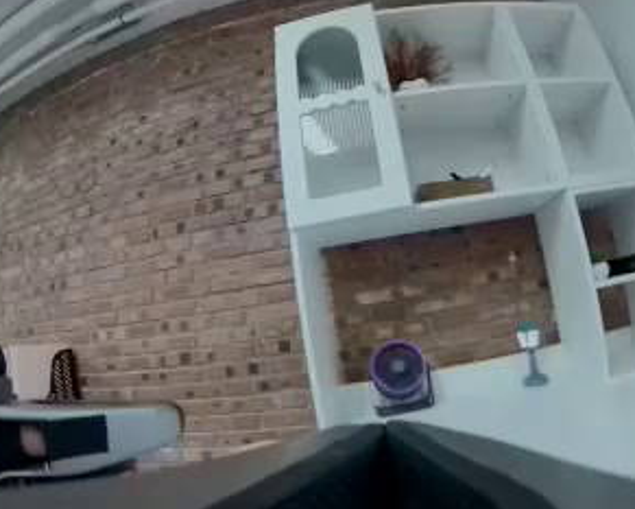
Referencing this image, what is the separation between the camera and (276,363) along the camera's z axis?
3.496 ft

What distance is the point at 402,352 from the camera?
0.85 metres

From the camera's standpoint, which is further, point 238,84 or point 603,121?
point 238,84

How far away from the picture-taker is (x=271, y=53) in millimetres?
1273

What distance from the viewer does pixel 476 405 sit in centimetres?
76.7

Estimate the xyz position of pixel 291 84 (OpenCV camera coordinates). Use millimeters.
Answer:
(-84, -463, 856)

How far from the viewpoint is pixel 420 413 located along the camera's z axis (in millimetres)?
805

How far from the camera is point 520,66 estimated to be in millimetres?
741

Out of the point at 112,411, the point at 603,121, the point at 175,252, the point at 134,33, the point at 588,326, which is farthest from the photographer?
the point at 134,33

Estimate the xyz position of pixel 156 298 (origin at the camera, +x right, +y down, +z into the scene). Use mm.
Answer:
(-602, 159, 1204)

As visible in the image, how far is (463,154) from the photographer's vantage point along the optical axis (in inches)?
38.03

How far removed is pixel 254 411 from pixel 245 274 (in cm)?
46.1

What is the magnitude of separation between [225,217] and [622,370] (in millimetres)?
1417

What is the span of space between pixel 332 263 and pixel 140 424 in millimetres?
929

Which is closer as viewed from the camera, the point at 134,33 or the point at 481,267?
the point at 481,267

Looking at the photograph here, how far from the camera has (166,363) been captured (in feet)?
3.80

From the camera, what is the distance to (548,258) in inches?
32.08

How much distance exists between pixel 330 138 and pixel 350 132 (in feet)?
0.17

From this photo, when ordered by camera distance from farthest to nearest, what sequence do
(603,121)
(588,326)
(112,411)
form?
1. (603,121)
2. (588,326)
3. (112,411)

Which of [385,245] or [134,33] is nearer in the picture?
[385,245]

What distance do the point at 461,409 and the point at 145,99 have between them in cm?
171.7

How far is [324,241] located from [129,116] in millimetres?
1126

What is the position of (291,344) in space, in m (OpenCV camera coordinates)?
(-0.089, 0.289, 1.064)
